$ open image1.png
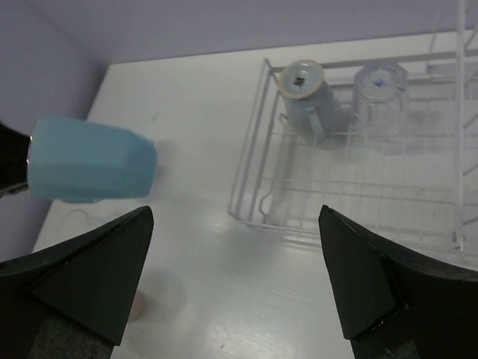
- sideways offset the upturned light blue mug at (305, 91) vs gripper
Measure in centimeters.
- Right 8.7 cm
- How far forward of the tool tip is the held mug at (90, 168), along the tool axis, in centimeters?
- 9.9 cm
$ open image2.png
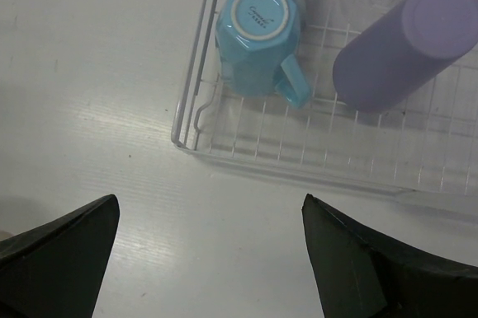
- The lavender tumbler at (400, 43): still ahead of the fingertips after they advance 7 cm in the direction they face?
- Yes
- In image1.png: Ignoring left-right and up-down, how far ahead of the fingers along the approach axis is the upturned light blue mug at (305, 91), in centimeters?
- 27.2 cm
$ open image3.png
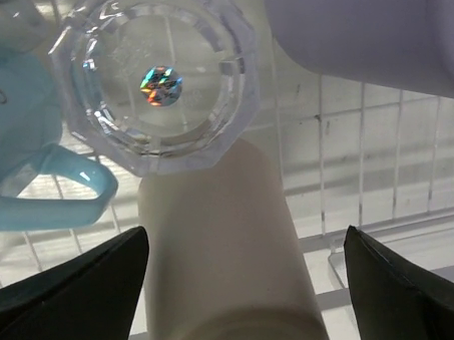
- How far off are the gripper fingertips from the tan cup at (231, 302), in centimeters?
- 3.3 cm
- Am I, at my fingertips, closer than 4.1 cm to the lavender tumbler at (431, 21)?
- No
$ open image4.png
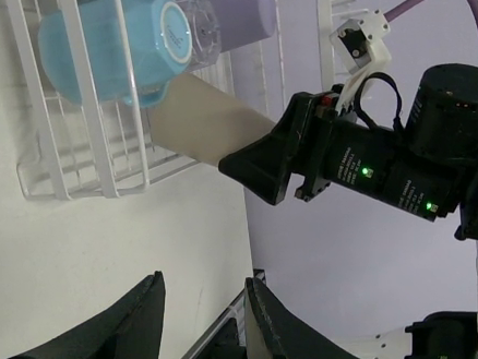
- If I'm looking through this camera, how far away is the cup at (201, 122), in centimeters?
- 43.5 cm
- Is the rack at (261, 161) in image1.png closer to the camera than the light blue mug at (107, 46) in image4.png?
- No
